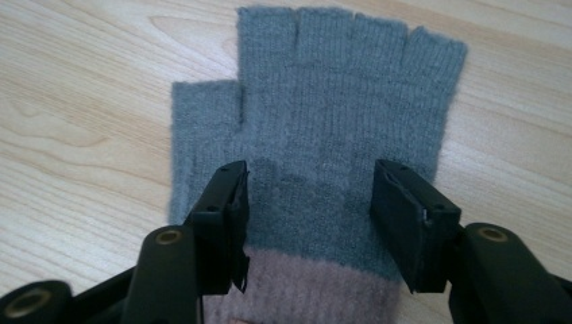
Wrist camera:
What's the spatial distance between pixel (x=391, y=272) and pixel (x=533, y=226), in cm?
It comes to 6.2 cm.
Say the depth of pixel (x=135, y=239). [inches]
About 4.9 in from the camera.
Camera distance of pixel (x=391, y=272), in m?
Estimated at 0.100 m.
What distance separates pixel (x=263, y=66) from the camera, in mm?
Somewhere near 126 mm.
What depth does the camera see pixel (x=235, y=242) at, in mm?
Pixel (x=235, y=242) sits about 76 mm away.
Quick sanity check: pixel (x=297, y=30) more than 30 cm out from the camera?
Nope.
